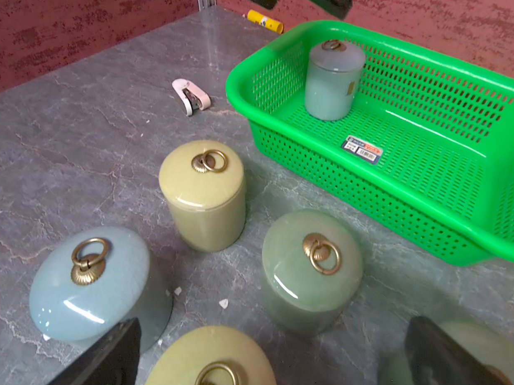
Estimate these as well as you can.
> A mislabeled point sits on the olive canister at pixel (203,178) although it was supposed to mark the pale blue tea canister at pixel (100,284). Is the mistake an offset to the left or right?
right
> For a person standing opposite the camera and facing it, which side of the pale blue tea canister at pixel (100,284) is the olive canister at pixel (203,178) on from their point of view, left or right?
left
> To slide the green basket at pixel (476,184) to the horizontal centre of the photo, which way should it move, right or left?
left
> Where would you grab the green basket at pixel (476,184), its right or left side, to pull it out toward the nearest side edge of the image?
right
